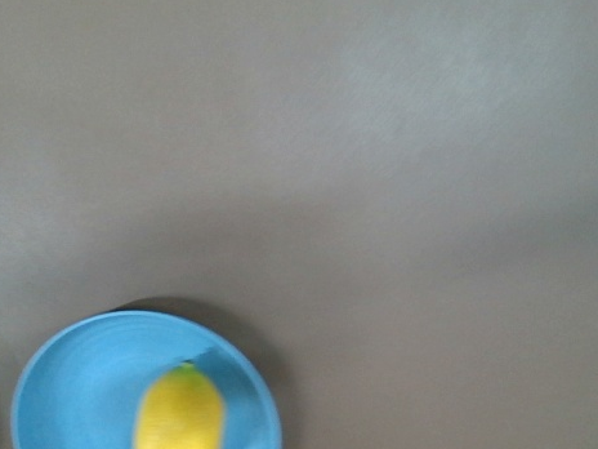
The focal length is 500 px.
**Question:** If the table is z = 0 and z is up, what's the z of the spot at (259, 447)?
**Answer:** Approx. 1.6 cm.

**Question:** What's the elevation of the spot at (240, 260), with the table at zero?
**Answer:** Approx. 0.0 cm.

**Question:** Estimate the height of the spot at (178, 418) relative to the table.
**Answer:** Approx. 6.4 cm.

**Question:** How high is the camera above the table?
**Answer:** Approx. 35.9 cm.

